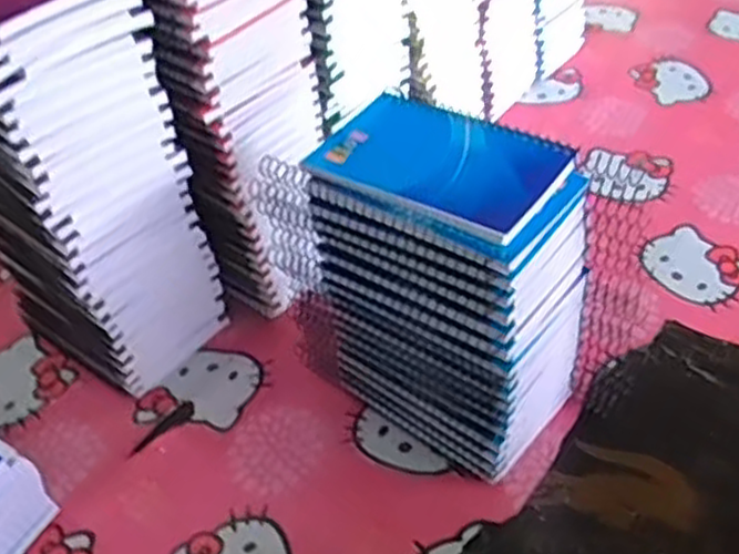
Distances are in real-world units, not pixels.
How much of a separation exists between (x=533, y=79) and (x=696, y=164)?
0.201 metres

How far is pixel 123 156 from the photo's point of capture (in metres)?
0.486

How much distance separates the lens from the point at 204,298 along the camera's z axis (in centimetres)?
60.0

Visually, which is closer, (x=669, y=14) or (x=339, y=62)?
(x=339, y=62)

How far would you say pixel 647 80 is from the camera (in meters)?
0.846

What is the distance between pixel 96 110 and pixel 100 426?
235 millimetres

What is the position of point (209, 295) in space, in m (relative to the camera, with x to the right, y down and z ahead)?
(-0.115, 0.013, 0.602)

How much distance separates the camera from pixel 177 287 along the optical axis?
1.898ft

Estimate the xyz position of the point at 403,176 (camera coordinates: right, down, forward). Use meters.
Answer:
(0.018, -0.053, 0.435)

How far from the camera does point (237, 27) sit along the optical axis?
0.495 metres

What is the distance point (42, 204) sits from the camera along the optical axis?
0.462 meters

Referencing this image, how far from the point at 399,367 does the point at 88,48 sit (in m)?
0.250

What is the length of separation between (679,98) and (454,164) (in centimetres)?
49.2

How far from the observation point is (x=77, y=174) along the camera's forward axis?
18.46 inches

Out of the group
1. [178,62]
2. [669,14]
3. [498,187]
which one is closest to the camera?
[498,187]

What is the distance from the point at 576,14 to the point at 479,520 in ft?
1.897

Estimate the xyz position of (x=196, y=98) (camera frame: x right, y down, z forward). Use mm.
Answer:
(-106, -111, 510)

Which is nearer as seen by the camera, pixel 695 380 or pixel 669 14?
pixel 695 380

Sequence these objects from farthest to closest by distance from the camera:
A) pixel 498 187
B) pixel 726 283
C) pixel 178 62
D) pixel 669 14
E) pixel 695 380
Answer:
pixel 669 14 > pixel 726 283 > pixel 695 380 > pixel 178 62 > pixel 498 187

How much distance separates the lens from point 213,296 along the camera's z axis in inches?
23.80

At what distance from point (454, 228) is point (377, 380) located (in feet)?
0.535

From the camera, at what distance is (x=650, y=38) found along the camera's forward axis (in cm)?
91.4
